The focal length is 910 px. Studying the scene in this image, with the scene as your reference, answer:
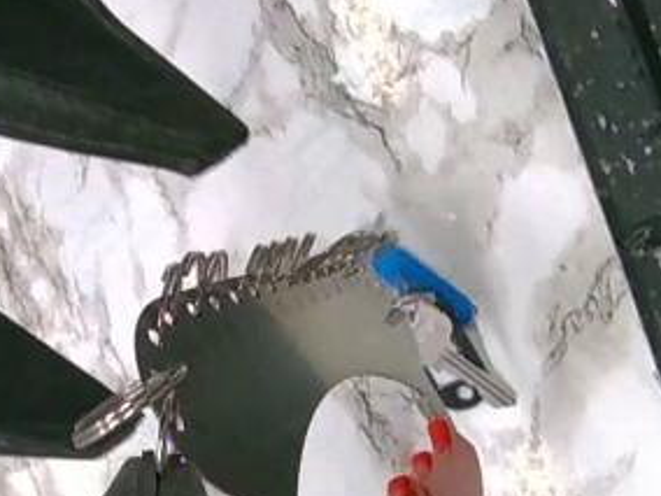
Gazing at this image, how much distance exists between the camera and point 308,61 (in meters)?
0.373

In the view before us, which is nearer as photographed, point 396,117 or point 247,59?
point 396,117

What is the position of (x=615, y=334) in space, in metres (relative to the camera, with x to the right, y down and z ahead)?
(0.095, 0.030, 0.320)

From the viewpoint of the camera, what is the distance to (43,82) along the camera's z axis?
118 millimetres

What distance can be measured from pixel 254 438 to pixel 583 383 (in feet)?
0.605

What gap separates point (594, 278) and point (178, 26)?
0.199 m

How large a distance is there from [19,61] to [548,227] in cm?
24.3

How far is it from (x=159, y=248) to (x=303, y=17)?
0.110 meters

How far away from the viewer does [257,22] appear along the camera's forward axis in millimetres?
383

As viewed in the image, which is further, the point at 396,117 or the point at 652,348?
the point at 396,117

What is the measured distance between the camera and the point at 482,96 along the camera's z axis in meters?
0.346

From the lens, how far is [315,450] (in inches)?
13.98

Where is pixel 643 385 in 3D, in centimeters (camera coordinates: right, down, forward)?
(10.3, 4.6, 31.6)

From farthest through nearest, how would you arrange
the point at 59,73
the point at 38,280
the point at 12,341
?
the point at 38,280, the point at 12,341, the point at 59,73

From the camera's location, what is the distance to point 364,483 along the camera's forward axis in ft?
1.135

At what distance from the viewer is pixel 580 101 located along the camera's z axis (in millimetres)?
337

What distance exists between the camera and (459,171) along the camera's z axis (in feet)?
1.135

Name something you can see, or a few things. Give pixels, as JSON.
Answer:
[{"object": "keyring", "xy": [254, 385]}, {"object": "blue-tagged key", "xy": [420, 280]}]
